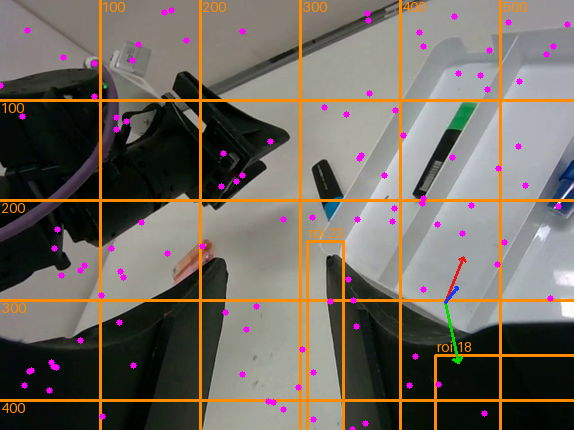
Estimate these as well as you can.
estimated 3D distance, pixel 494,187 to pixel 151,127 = 300 mm
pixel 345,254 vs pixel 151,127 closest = Pixel 151,127
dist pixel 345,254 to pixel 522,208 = 165 mm
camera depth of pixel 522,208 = 282 mm
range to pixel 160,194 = 284 mm
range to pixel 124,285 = 678 mm
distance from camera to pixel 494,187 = 303 mm
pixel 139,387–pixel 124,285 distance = 687 mm
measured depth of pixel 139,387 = 63 mm
